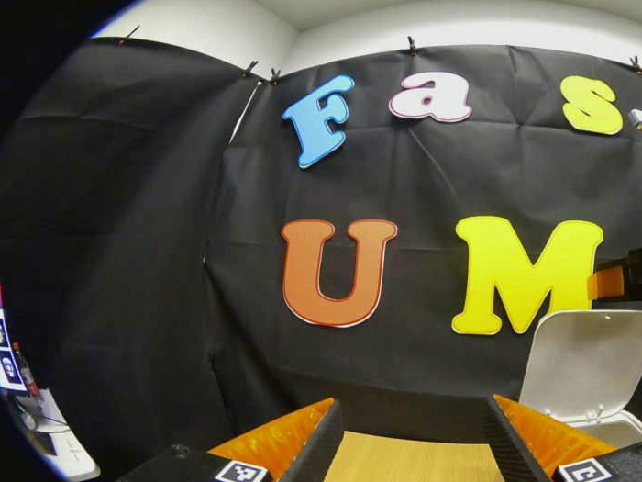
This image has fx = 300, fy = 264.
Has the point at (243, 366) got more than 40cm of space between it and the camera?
Yes
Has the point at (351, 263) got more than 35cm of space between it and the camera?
Yes
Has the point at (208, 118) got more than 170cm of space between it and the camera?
No
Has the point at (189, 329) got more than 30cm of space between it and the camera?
Yes
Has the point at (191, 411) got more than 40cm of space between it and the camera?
Yes
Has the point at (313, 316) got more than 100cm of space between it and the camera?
No
